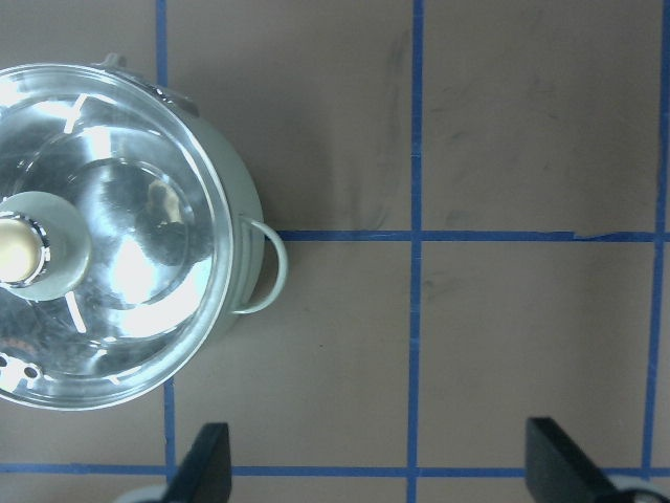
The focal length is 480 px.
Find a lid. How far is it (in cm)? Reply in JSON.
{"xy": [115, 209], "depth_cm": 40.4}
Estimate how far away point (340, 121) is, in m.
0.457
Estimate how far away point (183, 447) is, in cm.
48.6
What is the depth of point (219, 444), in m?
0.131
